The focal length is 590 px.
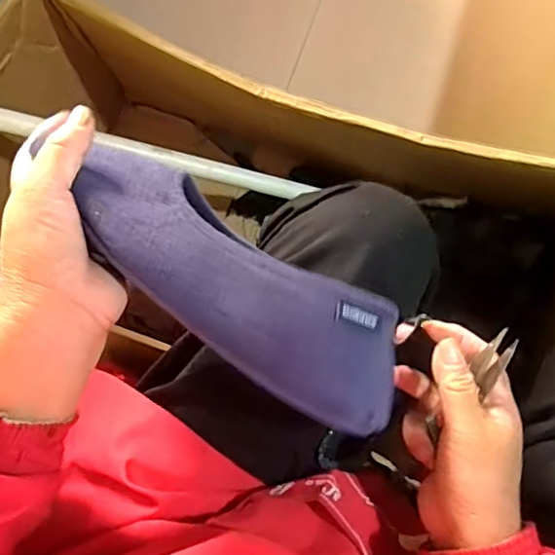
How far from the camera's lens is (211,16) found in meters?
0.941

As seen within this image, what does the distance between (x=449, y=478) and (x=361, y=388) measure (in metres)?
0.085

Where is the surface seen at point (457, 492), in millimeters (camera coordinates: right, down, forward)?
(107, 128, 353)

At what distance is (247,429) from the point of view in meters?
0.422

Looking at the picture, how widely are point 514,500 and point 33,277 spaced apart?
0.306 m

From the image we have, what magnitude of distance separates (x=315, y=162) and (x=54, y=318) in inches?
24.95

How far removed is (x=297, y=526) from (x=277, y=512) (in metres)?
0.016

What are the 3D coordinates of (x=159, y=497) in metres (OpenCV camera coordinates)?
(-0.078, 0.144, 0.389)

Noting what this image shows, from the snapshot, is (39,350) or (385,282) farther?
(385,282)

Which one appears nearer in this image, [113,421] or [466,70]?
[113,421]

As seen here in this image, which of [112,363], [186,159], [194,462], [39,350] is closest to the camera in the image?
[39,350]

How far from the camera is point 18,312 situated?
0.304 meters

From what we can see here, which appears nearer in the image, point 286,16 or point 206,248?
point 206,248

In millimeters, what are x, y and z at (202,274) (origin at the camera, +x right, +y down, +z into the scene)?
(-42, -2, 327)

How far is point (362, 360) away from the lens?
13.25 inches

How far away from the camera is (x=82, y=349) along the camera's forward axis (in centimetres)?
33.0

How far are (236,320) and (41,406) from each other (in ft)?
0.373

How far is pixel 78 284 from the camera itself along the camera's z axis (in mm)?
318

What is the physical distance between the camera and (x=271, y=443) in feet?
1.380

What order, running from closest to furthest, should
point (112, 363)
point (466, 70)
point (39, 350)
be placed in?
point (39, 350)
point (112, 363)
point (466, 70)

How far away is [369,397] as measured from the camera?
33.9cm

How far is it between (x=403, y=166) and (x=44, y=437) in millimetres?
632

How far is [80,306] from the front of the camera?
32.1 centimetres
